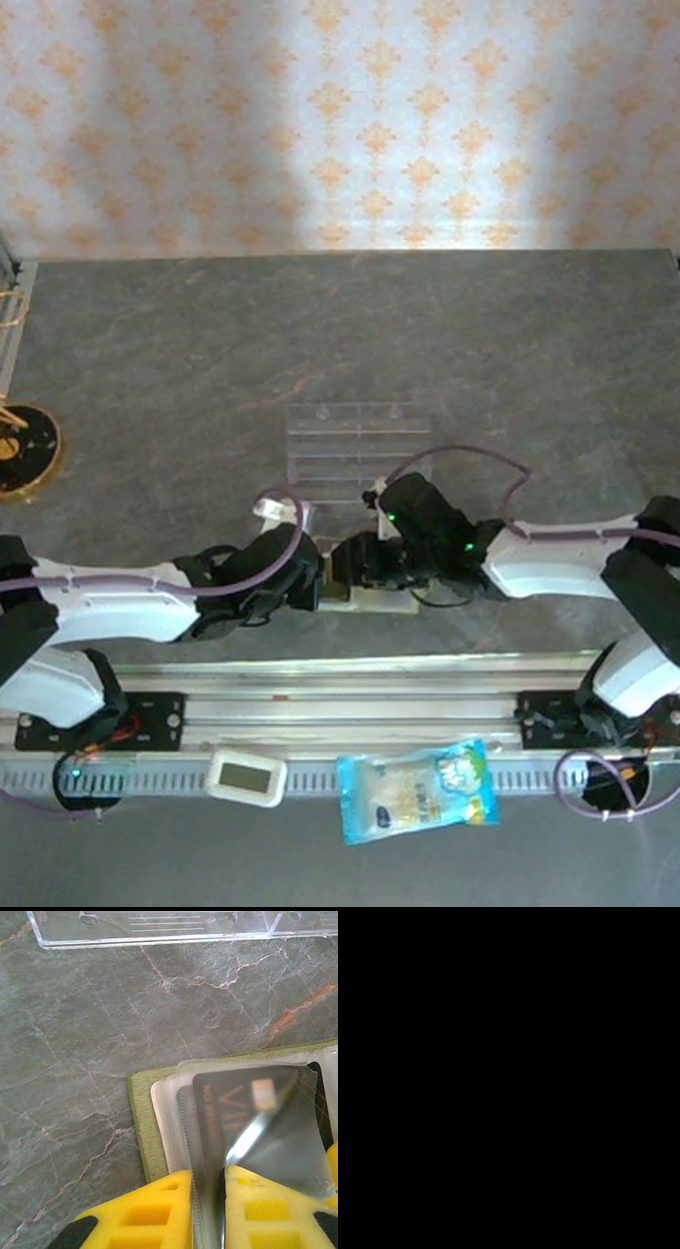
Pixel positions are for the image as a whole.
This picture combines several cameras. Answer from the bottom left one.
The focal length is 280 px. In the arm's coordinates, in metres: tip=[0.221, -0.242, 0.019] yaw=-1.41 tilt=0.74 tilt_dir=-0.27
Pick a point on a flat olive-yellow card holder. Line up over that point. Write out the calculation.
Flat olive-yellow card holder: pixel (143, 1123)
Going straight down, the gripper lands at: (209, 1181)
Gap right in the picture: about -0.023 m
Gap up in the picture: about 0.021 m
Picture right, in the arm's axes = (cos(yaw), sin(yaw)) = (cos(-1.41), sin(-1.41)) = (0.160, -0.987)
Picture up, in the arm's axes = (-sin(yaw), cos(yaw)) = (0.987, 0.160)
Move = gap right * picture right + gap up * picture up = -0.023 * (0.160, -0.987) + 0.021 * (0.987, 0.160) = (0.017, 0.026) m
New position = tip + move = (0.221, -0.242) + (0.017, 0.026) = (0.238, -0.216) m
Distance to move = sqrt(0.017^2 + 0.026^2) = 0.031 m
Lined up before the move (within 0.02 m)? 0.031 >= 0.02, so no
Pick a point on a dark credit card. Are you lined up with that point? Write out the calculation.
Dark credit card: pixel (223, 1100)
Going straight down, the gripper lands at: (209, 1181)
Gap right in the picture: about 0.006 m
Gap up in the picture: about 0.029 m
Picture right, in the arm's axes = (cos(yaw), sin(yaw)) = (cos(-1.41), sin(-1.41)) = (0.160, -0.987)
Picture up, in the arm's axes = (-sin(yaw), cos(yaw)) = (0.987, 0.160)
Move = gap right * picture right + gap up * picture up = 0.006 * (0.160, -0.987) + 0.029 * (0.987, 0.160) = (0.030, -0.001) m
New position = tip + move = (0.221, -0.242) + (0.030, -0.001) = (0.251, -0.243) m
Distance to move = sqrt(0.030^2 + (-0.001)^2) = 0.030 m
Lined up (within 0.02 m)? 0.030 >= 0.02, so no
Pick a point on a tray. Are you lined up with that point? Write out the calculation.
Tray: pixel (164, 928)
Going straight down, the gripper lands at: (209, 1181)
Gap right in the picture: about -0.017 m
Gap up in the picture: about 0.102 m
Picture right, in the arm's axes = (cos(yaw), sin(yaw)) = (cos(-1.41), sin(-1.41)) = (0.160, -0.987)
Picture up, in the arm's axes = (-sin(yaw), cos(yaw)) = (0.987, 0.160)
Move = gap right * picture right + gap up * picture up = -0.017 * (0.160, -0.987) + 0.102 * (0.987, 0.160) = (0.098, 0.033) m
New position = tip + move = (0.221, -0.242) + (0.098, 0.033) = (0.319, -0.209) m
Distance to move = sqrt(0.098^2 + 0.033^2) = 0.103 m
Lined up (within 0.02 m)? 0.103 >= 0.02, so no
